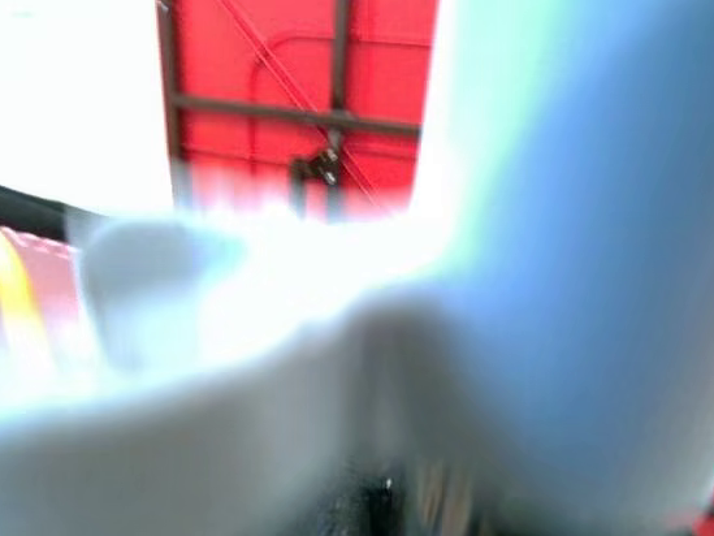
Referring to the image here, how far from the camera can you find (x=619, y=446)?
0.054 metres

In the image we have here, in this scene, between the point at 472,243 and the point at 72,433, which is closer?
the point at 472,243

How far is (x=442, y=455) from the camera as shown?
5.7cm

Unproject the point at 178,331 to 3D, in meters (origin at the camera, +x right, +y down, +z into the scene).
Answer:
(-0.030, 0.011, 0.090)

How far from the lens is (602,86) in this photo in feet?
0.145

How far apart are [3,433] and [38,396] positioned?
0.023 m

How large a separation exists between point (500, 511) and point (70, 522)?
6.3cm

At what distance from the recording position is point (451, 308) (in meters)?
0.054

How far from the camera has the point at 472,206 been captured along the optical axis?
51mm

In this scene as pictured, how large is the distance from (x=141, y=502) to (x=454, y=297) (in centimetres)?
5.7

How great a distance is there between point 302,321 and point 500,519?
0.099ft

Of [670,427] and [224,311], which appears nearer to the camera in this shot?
[670,427]

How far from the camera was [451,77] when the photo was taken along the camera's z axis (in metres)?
0.051

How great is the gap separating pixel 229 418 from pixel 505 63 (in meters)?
0.044

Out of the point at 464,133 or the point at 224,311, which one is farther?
the point at 224,311

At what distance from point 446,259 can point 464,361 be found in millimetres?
11

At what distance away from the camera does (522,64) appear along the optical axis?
4.6 cm

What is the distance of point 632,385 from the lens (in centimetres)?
5.1

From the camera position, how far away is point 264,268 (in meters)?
0.073

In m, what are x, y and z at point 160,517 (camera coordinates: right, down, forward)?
(-0.029, 0.037, 0.079)

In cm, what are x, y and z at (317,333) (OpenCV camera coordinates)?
(-0.4, 0.7, 5.8)
